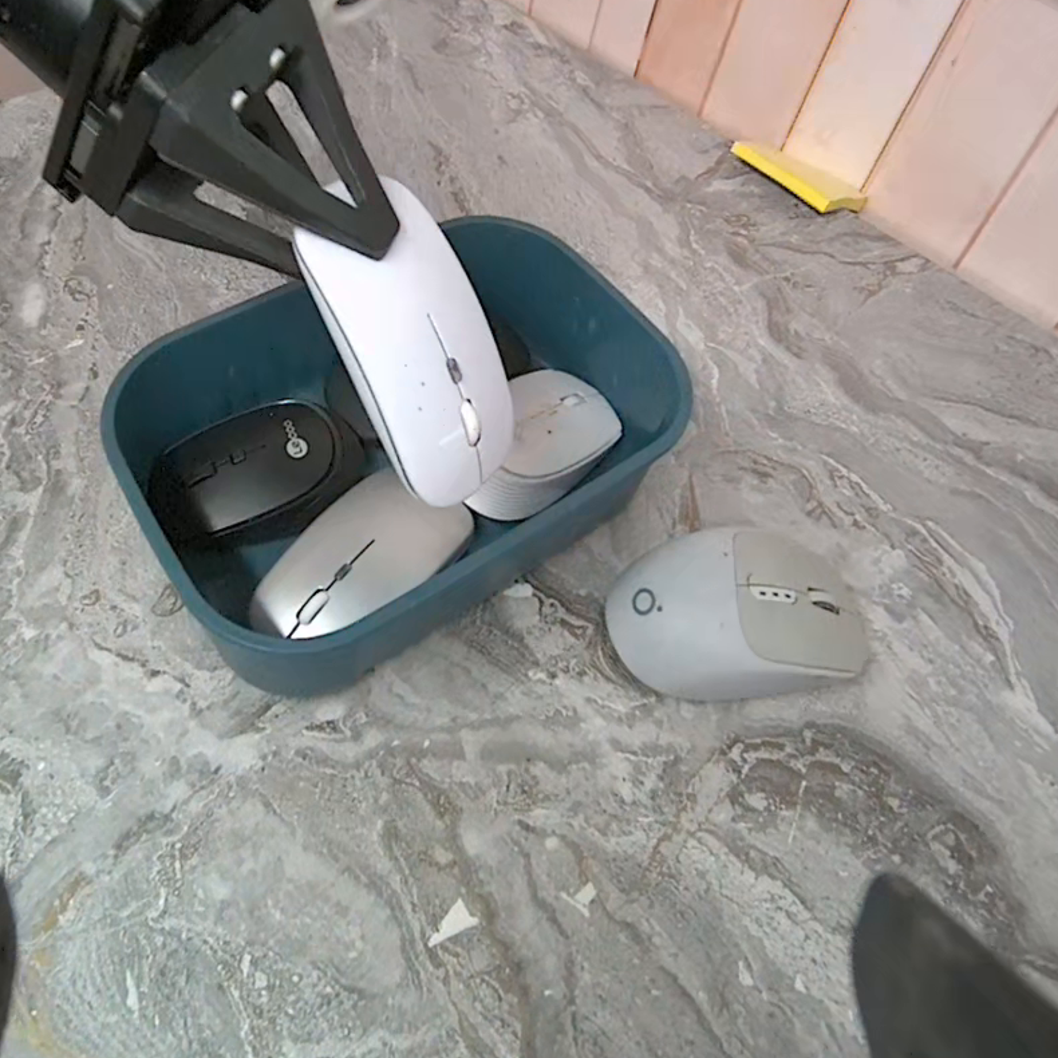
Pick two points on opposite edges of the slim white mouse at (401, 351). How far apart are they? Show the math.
Real size ≈ 5.0 cm
Edges: (350, 376), (484, 314)
Apparent size = √((484 - 350)² + (376 - 314)²) = 148 px
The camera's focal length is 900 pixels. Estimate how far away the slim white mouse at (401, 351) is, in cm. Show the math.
Depth = focal length · real size / apparent size = 900 · 5.0 / 148 = 30.4 cm
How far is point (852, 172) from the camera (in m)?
0.624
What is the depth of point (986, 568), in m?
0.439
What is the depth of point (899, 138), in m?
0.593
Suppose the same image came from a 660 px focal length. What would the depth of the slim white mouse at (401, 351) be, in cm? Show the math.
Depth = focal length · real size / apparent size = 660 · 5.0 / 148 = 22.3 cm
